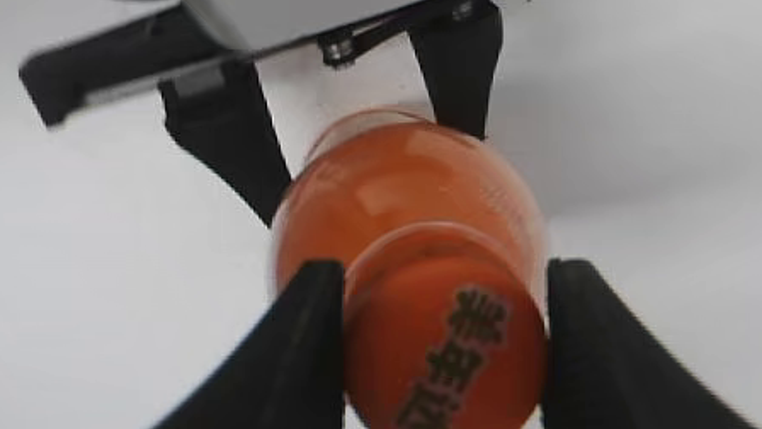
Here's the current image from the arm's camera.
In camera coordinates, the orange cap has a depth of 0.11 m.
